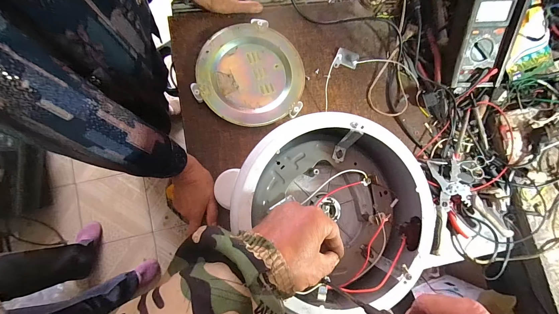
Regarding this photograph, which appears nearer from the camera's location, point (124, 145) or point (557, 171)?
point (124, 145)

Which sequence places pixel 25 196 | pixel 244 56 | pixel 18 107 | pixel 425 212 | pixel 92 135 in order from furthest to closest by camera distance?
pixel 25 196, pixel 244 56, pixel 425 212, pixel 92 135, pixel 18 107

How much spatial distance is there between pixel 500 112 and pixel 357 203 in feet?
1.357

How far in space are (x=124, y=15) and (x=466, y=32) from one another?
0.608 metres

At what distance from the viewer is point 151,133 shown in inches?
14.60

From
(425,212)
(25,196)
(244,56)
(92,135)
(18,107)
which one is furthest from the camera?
(25,196)

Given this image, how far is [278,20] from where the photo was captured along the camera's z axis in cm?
55.0

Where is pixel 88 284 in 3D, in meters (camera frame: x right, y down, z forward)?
(-0.750, 0.501, 1.037)

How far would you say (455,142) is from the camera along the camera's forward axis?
55.2 centimetres

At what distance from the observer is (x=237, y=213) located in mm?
301

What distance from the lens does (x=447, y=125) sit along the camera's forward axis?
554 millimetres

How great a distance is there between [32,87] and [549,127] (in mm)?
831

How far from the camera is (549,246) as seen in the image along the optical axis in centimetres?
52.4

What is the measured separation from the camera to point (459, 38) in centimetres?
51.3

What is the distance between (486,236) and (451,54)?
1.233 feet

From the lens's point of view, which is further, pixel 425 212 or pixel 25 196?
pixel 25 196

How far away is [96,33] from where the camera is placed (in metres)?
0.372

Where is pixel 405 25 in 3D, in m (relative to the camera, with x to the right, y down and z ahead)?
(0.270, -0.281, 0.567)

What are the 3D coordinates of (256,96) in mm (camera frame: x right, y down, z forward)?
(-45, -119, 515)

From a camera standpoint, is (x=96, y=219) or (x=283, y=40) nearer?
(x=283, y=40)

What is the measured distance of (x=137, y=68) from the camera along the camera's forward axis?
0.474 metres

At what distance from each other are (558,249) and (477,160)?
0.735ft

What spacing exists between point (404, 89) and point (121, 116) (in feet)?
1.750
